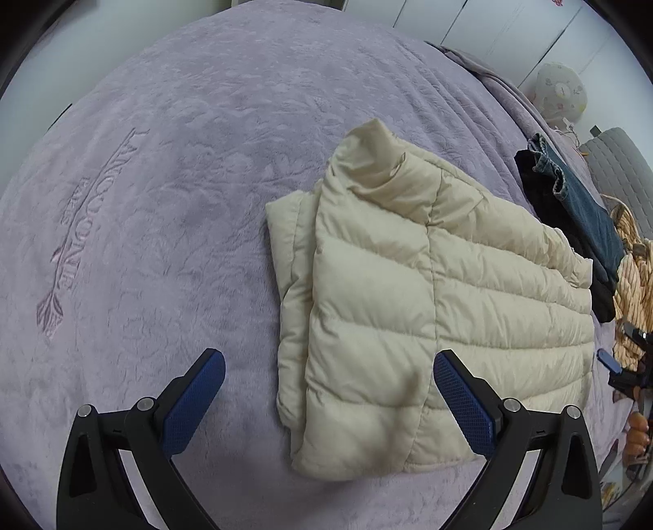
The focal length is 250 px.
In the depth comparison of the purple blanket located at (163, 204) and the cream puffer jacket located at (429, 310), the closer one is the cream puffer jacket.
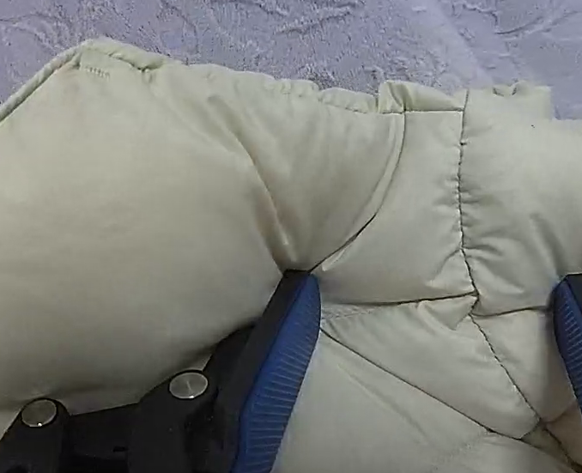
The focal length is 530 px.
In the depth comparison of the spot at pixel (549, 332) and the spot at pixel (120, 444), the closer one is the spot at pixel (120, 444).
